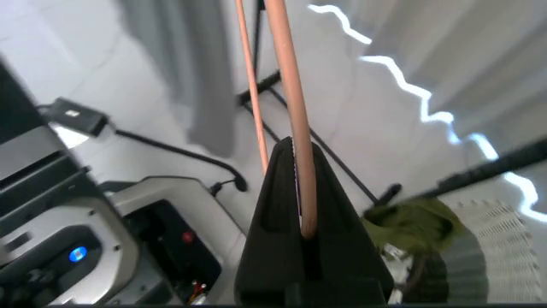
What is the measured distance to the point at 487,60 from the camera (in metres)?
0.997

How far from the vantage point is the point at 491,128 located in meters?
1.132

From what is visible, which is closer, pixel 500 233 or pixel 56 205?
pixel 56 205

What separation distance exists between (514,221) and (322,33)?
1.140 m

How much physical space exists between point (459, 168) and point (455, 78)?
0.397 metres

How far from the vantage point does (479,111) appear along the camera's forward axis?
1.125 m

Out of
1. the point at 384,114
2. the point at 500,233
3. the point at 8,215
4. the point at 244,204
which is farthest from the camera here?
the point at 384,114

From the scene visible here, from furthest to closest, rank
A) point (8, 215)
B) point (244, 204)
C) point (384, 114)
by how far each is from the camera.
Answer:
point (384, 114), point (244, 204), point (8, 215)

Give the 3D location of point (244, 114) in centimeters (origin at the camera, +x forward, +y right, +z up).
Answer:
(121.7, -12.3, 17.3)

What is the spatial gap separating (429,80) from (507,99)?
32.4 cm

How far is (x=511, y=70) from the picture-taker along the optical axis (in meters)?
0.967

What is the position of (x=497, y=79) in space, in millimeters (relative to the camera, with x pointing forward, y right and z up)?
(1018, 843, 275)

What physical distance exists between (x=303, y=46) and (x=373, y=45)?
338 mm

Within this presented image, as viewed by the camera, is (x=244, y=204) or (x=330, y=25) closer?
(x=244, y=204)

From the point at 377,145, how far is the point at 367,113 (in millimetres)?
161

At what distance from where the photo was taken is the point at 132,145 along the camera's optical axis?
111.5 cm

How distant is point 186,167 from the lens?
1.110 metres

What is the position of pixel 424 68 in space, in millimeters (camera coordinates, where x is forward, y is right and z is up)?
(1237, 689, 383)

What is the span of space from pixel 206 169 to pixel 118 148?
36.7cm

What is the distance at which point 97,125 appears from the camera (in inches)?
42.91

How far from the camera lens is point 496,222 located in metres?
0.748

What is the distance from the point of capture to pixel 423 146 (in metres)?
1.247
